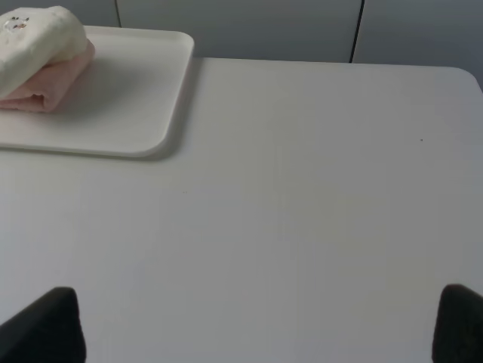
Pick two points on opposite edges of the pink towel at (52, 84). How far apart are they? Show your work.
Physical span: about 11.8 cm
Edge pixels: (20, 110), (95, 51)
Span in the image = sqrt((95 - 20)^2 + (110 - 51)^2) = 95 px
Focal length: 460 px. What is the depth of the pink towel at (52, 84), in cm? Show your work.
Depth = focal length * physical span / span in the image = 460 * 11.8 / 95 = 57.1 cm
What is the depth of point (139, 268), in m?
0.41
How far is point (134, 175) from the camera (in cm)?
48.5
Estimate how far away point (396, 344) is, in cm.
37.4
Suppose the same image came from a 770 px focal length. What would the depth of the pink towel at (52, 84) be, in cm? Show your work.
Depth = focal length * physical span / span in the image = 770 * 11.8 / 95 = 95.6 cm
